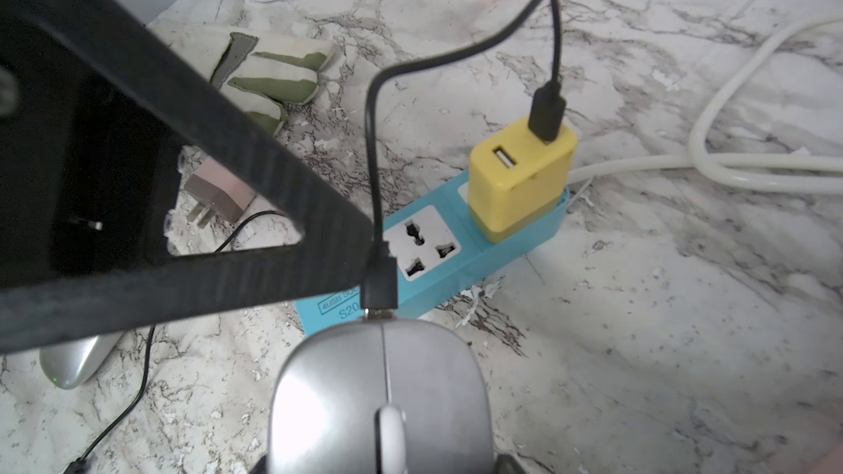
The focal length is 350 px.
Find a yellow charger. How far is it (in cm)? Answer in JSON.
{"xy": [521, 168], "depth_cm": 14.4}
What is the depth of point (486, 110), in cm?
25.3
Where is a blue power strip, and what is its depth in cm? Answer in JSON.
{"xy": [479, 258], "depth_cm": 18.1}
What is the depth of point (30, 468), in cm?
23.2
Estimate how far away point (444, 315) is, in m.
0.203
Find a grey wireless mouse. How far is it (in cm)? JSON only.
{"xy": [380, 466], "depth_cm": 7.4}
